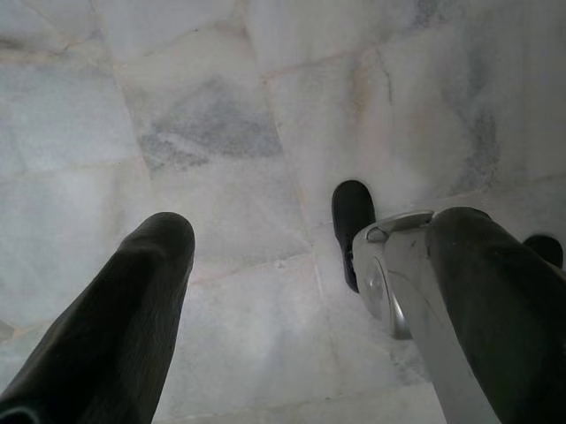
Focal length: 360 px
Say the depth of pixel column 231, row 257. I need it in centimetres. Answer: 62.6 cm
how far is it pixel column 260, row 158 to pixel column 231, row 257
I need it in centimetres. Answer: 17.7 cm
What depth would a depth sensor at the camera report for pixel column 134, row 42 (centimetres)? Answer: 60.4 cm
Pixel column 123, row 253 or pixel column 171, row 132, farther from camera? Answer: pixel column 171, row 132
Quick one: depth of pixel column 212, row 67 (centimetres)? Answer: 59.8 cm
the depth at pixel column 402, row 365 (centimetres)? Answer: 61.9 cm
Depth estimate for pixel column 260, row 158, please. I need it in centimetres. Answer: 60.6 cm
